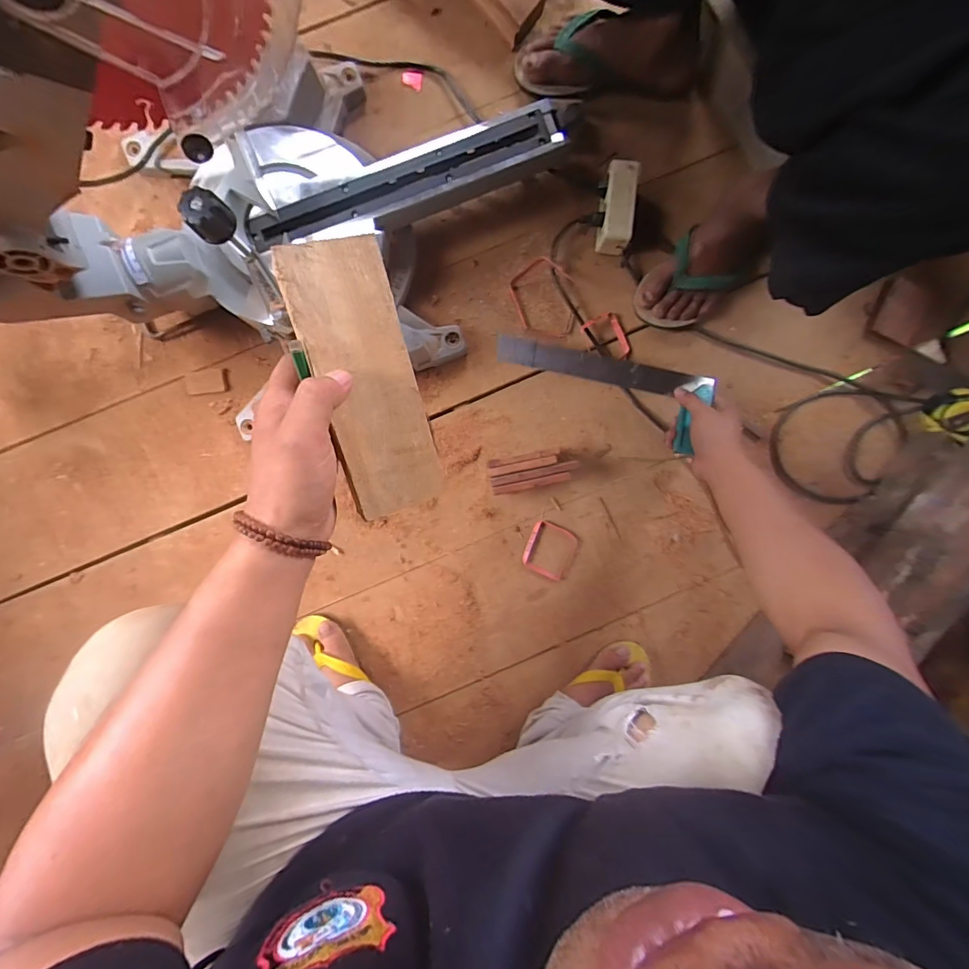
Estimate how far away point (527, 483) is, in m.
0.59
